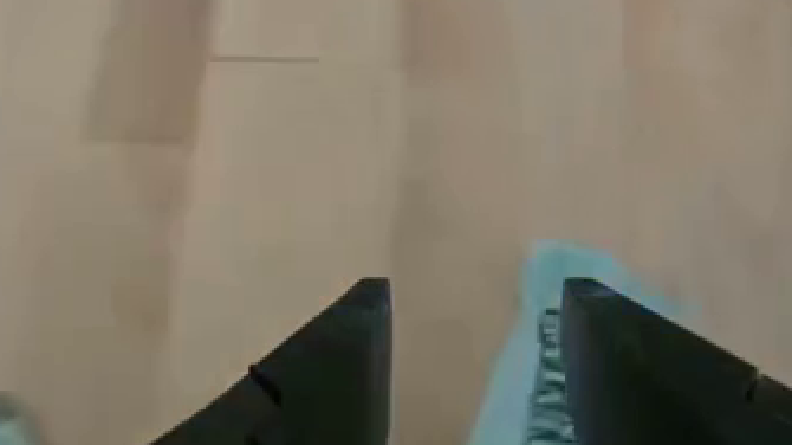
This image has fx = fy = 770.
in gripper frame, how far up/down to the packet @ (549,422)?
down: 3.9 centimetres
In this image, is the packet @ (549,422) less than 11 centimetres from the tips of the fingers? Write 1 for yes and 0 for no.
1
